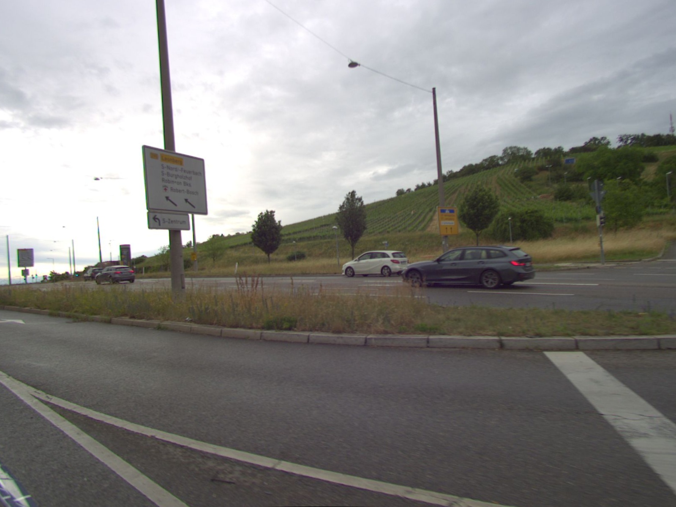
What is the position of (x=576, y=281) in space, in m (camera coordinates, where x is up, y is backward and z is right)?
(-1.01, -16.03, 8.85)

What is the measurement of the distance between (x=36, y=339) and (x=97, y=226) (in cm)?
7645

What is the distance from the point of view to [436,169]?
27.0m

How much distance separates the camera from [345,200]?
4366cm

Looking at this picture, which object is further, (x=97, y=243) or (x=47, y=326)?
(x=97, y=243)

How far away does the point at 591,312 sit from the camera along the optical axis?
7920 millimetres

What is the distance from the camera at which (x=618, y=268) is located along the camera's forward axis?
72.4 ft

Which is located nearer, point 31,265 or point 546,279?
point 546,279

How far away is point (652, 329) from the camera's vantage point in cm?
623

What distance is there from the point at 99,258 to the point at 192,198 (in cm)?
7327

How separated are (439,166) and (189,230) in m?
18.8

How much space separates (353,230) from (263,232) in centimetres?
1240

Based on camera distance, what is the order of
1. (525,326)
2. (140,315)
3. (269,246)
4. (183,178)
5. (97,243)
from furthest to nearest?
1. (97,243)
2. (269,246)
3. (183,178)
4. (140,315)
5. (525,326)

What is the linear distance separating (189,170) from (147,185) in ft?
5.61

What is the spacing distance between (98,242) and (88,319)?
240 ft

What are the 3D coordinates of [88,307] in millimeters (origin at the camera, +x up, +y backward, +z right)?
(-1549, -12079, -7304)

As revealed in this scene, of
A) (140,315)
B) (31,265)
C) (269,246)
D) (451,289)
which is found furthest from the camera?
(31,265)

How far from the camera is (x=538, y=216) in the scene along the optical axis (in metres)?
56.1

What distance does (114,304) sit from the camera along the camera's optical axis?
13005 mm

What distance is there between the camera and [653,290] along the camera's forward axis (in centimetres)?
1209

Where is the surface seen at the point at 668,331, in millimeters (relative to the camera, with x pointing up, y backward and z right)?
(-1074, -6197, 4693)

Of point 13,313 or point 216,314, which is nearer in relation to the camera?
point 216,314

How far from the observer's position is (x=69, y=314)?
12.8 meters
